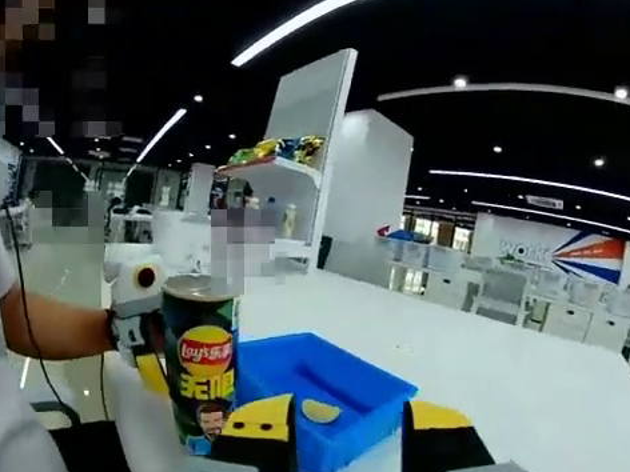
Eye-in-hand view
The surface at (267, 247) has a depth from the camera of 1259 millimeters.
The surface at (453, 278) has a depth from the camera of 2317 millimeters.
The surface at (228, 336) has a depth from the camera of 193 millimeters.
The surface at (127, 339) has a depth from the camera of 223 millimeters.
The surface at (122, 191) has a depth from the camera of 5343 millimeters.
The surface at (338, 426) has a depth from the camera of 309 millimeters.
